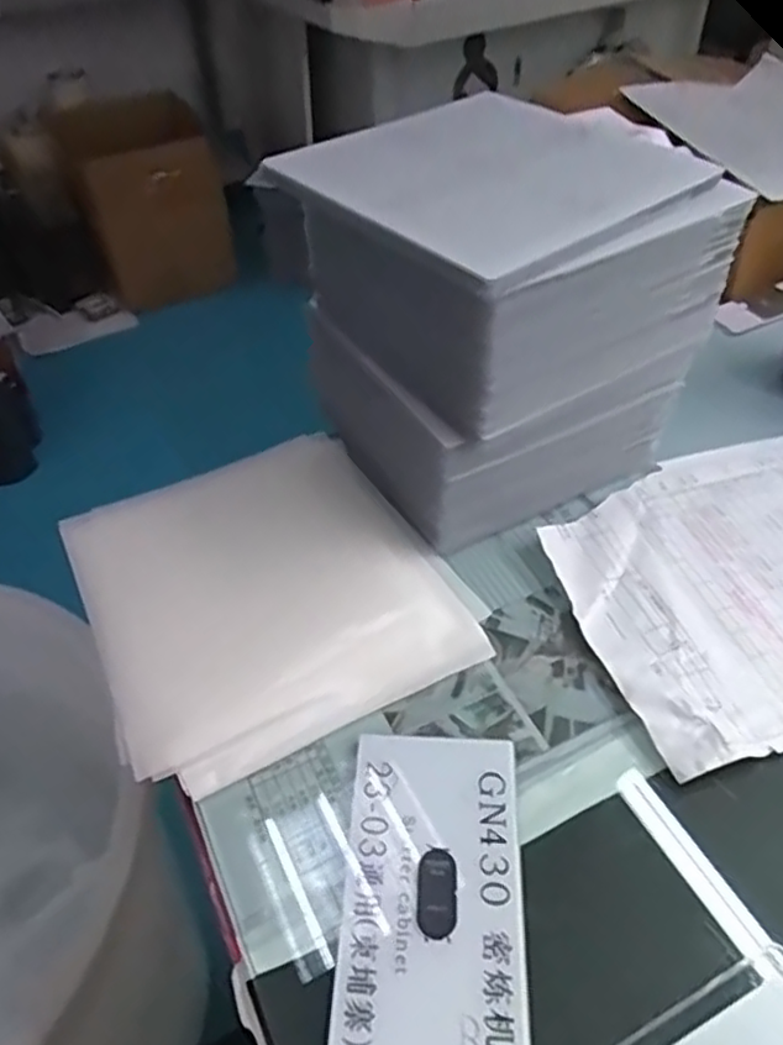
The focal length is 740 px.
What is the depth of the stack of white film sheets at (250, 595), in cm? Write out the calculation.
Edge pixels: (133, 777), (484, 605)
Real size ≈ 23.8 cm
Size in pixels = √((484 - 133)² + (777 - 605)²) = 391 px
Distance from the camera = focal length × real size / size in pixels = 740 × 23.8 / 391 = 45.0 cm
